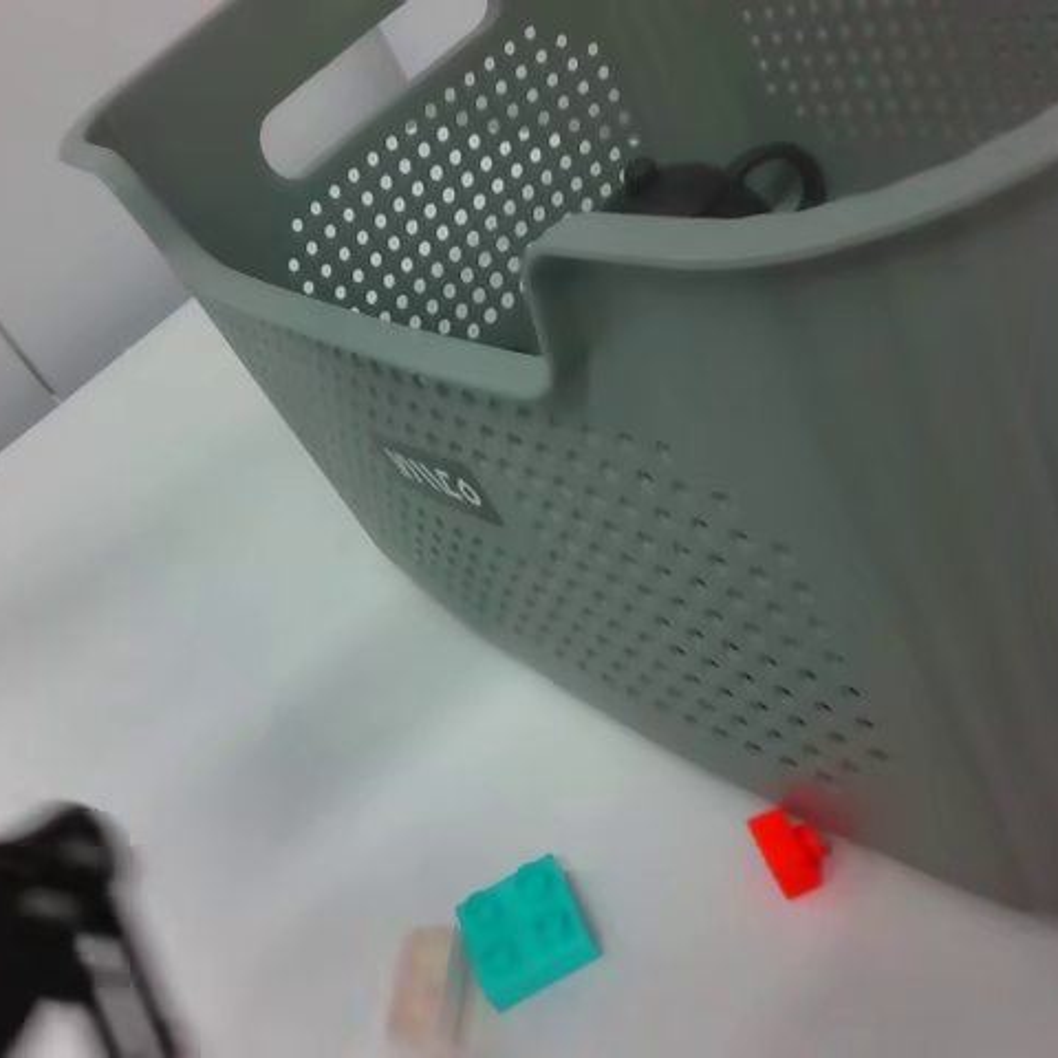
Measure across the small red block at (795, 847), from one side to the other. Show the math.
Actual size: about 1.5 cm
Edges: (767, 863), (819, 834)
Size in pixels = sqrt((819 - 767)^2 + (863 - 834)^2) = 60 px
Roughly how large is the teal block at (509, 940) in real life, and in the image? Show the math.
Actual size: about 3.2 cm
Edges: (472, 961), (576, 904)
Size in pixels = sqrt((576 - 472)^2 + (961 - 904)^2) = 119 px
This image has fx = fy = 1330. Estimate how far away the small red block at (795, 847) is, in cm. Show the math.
Depth = focal length * actual size / size in pixels = 1330 * 1.5 / 60 = 33.2 cm
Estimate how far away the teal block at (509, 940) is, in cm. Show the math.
Depth = focal length * actual size / size in pixels = 1330 * 3.2 / 119 = 35.8 cm
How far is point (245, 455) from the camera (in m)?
0.65
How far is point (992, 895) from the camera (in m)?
0.29
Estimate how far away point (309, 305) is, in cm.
33.5
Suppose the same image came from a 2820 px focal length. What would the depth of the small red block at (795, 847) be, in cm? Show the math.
Depth = focal length * actual size / size in pixels = 2820 * 1.5 / 60 = 70.5 cm
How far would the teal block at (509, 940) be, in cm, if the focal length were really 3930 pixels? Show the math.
Depth = focal length * actual size / size in pixels = 3930 * 3.2 / 119 = 105.7 cm
